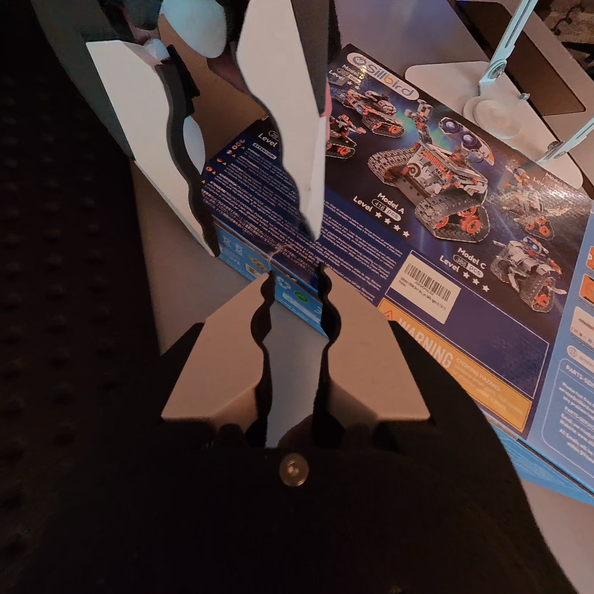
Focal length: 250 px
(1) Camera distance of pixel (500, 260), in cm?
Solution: about 17.6cm
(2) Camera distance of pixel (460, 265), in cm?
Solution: about 17.0cm
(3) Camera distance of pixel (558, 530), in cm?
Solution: about 18.1cm
